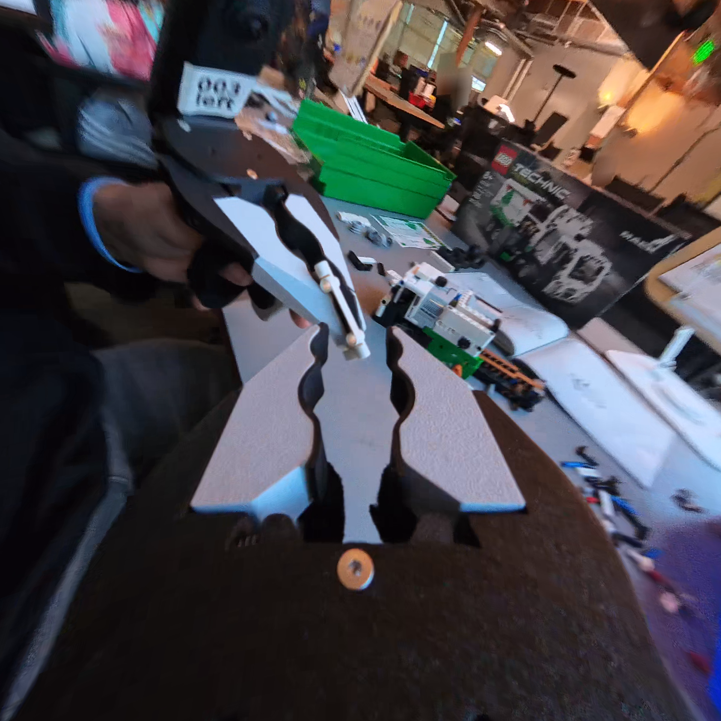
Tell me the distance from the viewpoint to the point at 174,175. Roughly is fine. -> 6 in
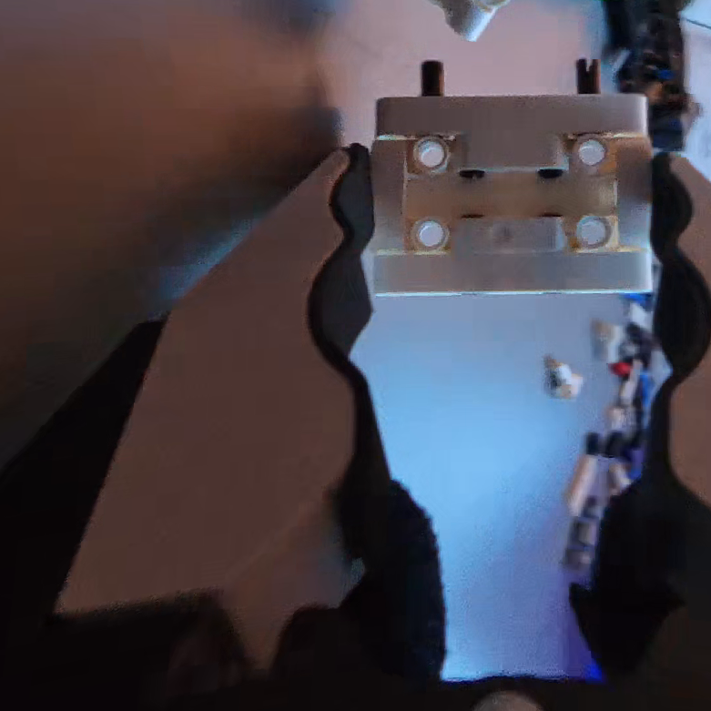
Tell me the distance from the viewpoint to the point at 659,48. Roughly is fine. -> 11 in
